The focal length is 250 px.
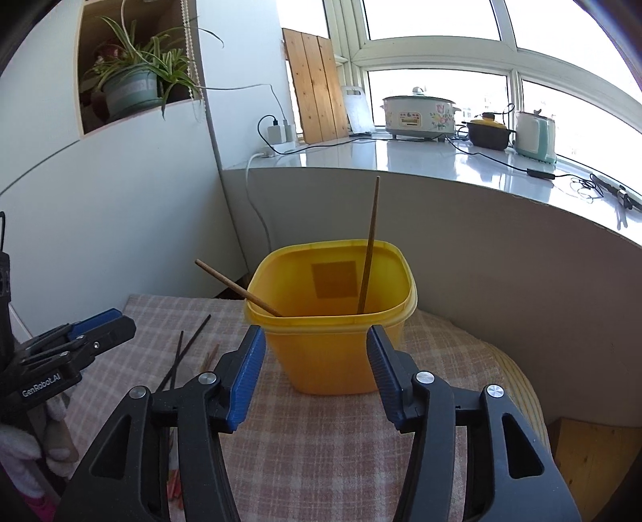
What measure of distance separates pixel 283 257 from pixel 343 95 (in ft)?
2.91

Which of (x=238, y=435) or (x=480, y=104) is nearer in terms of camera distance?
(x=238, y=435)

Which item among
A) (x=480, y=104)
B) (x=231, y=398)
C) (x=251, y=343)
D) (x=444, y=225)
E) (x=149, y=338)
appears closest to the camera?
(x=231, y=398)

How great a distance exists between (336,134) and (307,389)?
2.816 feet

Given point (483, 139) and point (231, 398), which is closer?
point (231, 398)

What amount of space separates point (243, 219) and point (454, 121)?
730 mm

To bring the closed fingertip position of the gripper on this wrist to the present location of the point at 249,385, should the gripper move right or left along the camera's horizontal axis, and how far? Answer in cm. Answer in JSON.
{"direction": "left", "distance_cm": 2.7}

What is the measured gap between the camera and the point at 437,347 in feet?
0.90

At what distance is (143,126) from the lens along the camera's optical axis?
14.06 inches

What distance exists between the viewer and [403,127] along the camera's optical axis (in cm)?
65.2

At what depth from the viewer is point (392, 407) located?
7.0 cm

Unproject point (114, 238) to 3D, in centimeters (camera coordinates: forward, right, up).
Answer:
(38.4, -42.0, 6.0)

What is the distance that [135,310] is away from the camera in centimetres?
40.9

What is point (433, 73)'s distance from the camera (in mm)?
685

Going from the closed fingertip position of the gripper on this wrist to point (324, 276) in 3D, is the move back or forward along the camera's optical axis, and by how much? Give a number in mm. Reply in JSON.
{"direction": "forward", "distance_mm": 147}

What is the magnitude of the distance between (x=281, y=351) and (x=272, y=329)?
0.04 meters

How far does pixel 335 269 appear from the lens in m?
0.27

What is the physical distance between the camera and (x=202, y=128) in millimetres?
472

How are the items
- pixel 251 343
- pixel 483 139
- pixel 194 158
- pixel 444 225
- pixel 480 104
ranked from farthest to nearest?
1. pixel 480 104
2. pixel 483 139
3. pixel 194 158
4. pixel 444 225
5. pixel 251 343

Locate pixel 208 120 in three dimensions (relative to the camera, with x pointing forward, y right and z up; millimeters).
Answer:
(474, -260, 350)

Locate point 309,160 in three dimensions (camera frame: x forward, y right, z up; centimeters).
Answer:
(45.1, -1.3, 20.7)

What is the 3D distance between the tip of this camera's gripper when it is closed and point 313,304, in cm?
16.5

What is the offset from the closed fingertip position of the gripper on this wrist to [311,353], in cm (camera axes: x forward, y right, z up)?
(6.3, -0.5, -3.3)

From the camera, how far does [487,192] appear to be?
0.801 ft

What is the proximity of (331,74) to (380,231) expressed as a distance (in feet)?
2.45

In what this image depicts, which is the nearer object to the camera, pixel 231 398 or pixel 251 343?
pixel 231 398

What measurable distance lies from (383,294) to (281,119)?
0.59 metres
